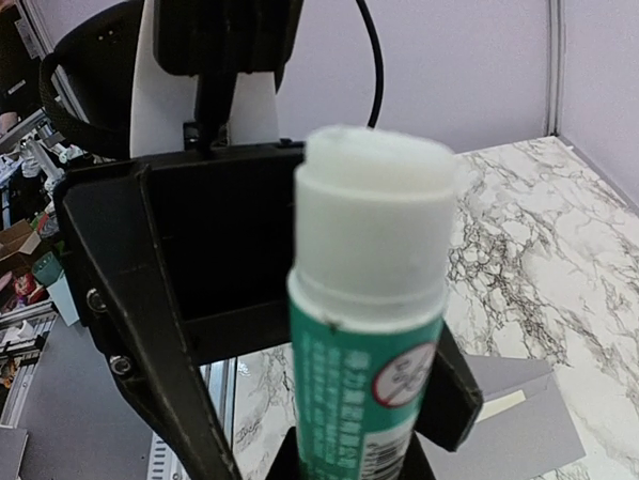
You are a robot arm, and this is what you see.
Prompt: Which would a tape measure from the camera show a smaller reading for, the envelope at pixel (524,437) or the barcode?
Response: The barcode.

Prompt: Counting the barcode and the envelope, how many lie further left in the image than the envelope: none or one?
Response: One.

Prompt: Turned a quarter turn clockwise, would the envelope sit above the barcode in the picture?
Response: No.

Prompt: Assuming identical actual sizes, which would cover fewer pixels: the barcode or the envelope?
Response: The envelope.

